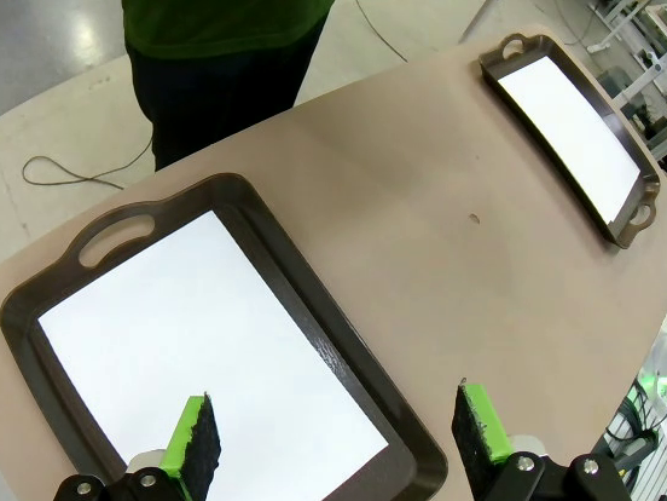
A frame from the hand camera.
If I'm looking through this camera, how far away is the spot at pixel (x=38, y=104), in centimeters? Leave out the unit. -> 131
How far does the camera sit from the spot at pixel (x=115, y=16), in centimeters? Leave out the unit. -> 154
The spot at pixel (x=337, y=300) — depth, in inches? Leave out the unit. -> 18
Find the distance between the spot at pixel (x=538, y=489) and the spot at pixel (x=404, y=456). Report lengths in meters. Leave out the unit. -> 0.35
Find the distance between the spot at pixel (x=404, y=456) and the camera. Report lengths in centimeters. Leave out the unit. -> 41
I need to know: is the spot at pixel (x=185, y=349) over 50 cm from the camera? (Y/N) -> N.
